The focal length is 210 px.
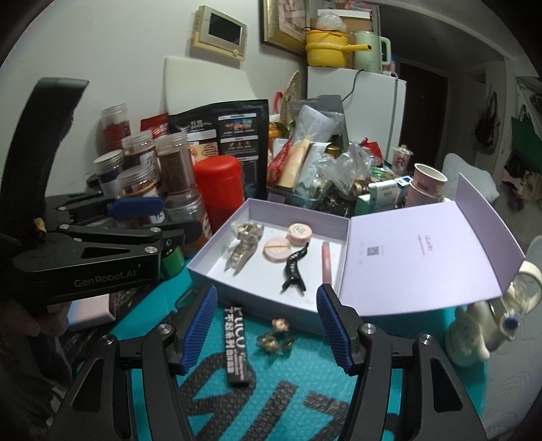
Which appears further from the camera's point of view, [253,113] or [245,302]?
[253,113]

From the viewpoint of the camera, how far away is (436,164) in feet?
8.35

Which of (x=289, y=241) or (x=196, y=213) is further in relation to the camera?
(x=289, y=241)

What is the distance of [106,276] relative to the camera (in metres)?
0.07

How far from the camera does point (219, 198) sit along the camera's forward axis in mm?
396

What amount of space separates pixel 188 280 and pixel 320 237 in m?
0.28

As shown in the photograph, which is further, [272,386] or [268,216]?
[268,216]

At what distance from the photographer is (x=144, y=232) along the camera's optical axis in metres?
0.11

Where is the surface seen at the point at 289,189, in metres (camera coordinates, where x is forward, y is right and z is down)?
(0.490, 0.054, -0.101)

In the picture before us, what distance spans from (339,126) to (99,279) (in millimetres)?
676

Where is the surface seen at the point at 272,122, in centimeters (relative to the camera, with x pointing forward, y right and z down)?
(67.3, 2.1, -38.7)

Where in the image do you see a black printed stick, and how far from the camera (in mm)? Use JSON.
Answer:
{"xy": [237, 343], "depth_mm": 242}

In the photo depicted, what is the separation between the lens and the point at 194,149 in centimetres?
43.5

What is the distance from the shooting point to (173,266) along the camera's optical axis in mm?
344

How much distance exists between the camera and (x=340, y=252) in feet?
1.29

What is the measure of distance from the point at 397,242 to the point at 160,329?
1.032ft

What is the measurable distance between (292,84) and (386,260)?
2.140 ft

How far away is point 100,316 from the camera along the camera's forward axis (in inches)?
9.63

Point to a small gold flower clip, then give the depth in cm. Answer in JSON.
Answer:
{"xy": [276, 338], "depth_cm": 24.8}
